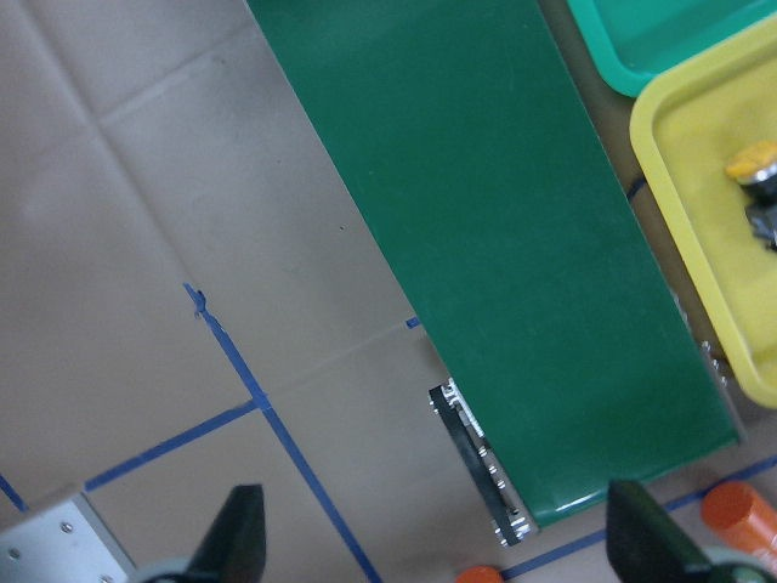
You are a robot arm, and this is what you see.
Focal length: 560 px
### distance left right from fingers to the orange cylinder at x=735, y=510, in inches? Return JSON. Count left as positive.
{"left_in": -10.8}

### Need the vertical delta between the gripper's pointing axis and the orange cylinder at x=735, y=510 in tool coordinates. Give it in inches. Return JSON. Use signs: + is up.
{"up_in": -6.0}

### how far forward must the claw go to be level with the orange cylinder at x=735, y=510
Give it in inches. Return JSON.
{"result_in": 11.5}

